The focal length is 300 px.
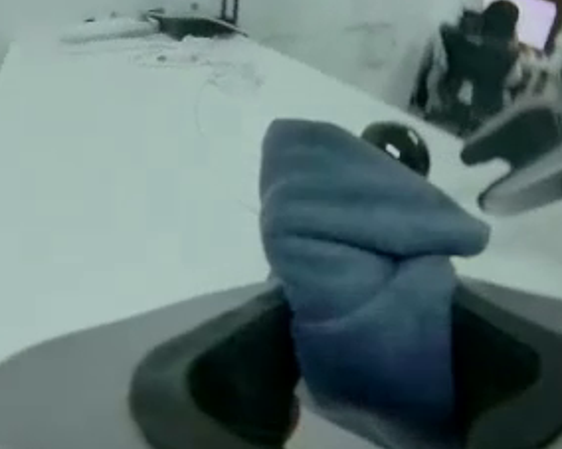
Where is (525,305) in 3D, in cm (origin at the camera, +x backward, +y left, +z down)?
(-7.1, -6.8, 2.9)

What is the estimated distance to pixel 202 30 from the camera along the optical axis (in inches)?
25.40

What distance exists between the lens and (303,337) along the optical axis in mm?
108

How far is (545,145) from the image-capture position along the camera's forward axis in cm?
20.1

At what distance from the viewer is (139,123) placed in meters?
0.36

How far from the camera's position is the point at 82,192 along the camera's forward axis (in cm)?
27.3

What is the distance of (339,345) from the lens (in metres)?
0.10

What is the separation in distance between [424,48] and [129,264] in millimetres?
1994

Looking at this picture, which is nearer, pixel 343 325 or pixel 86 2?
pixel 343 325

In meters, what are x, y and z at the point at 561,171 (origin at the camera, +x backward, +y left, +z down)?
(-0.146, -0.188, -0.024)

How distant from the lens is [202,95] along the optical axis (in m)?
0.44

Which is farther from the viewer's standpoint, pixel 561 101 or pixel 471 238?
pixel 561 101

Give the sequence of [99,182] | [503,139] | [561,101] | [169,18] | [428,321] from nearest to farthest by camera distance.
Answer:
[428,321]
[561,101]
[503,139]
[99,182]
[169,18]

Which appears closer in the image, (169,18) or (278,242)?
(278,242)

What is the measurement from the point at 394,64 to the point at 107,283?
164.3 centimetres

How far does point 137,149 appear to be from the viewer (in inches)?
12.92

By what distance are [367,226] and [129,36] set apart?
83.1cm

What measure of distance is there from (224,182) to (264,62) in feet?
1.36

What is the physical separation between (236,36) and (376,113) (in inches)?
20.36

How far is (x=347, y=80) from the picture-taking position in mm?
1208

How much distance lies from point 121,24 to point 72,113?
1.517 feet

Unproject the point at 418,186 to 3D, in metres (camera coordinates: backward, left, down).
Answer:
(-0.095, -0.047, -0.011)

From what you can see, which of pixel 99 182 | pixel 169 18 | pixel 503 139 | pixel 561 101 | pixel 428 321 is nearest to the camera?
pixel 428 321
